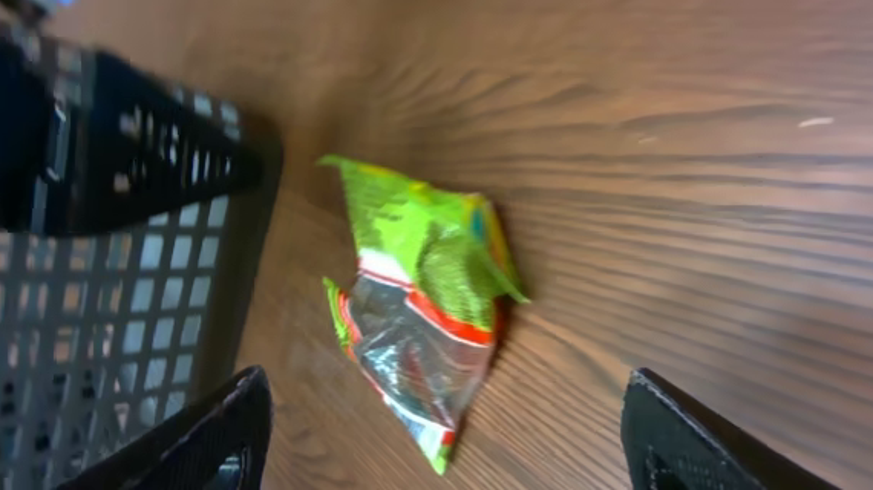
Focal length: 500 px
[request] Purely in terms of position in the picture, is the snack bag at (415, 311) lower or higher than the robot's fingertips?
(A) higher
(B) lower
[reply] (A)
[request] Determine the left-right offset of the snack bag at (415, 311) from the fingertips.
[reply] Left 1.5 centimetres
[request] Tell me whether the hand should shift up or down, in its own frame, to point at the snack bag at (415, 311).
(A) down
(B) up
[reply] (A)
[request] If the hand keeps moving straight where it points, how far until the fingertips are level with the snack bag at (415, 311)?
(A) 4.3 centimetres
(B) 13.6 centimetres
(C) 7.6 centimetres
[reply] (B)
